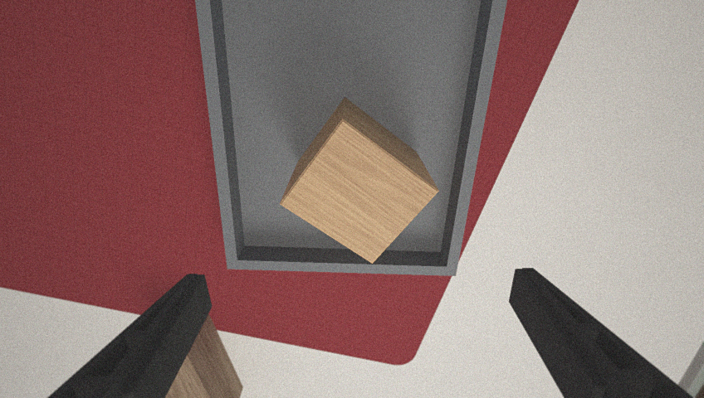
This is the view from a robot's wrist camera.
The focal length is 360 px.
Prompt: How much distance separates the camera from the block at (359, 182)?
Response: 159 mm

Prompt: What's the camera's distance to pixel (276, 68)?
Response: 198 mm

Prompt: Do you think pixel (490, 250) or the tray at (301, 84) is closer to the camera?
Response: The tray at (301, 84)

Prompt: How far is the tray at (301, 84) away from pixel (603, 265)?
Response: 238 mm

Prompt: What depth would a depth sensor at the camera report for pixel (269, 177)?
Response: 224 mm

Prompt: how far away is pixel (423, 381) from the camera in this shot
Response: 300 mm

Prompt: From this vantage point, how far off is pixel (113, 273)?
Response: 256 mm

